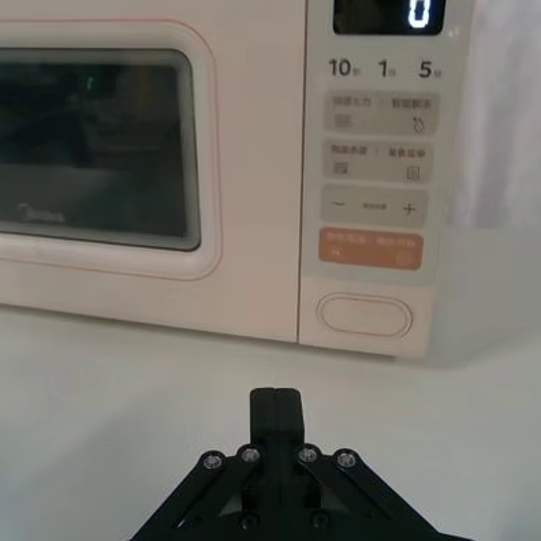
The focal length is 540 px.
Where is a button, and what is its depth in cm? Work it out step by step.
Position in the image: (366, 314)
Edges: (317, 310), (412, 320)
Span in pixels = √((412 − 317)² + (320 − 310)²) = 96 px
True span ≈ 5.7 cm
Distance = focal length × true span ÷ span in pixels = 540 × 5.7 ÷ 96 = 32.1 cm
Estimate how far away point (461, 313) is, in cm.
40.4
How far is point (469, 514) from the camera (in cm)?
25.4
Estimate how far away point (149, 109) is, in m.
0.312
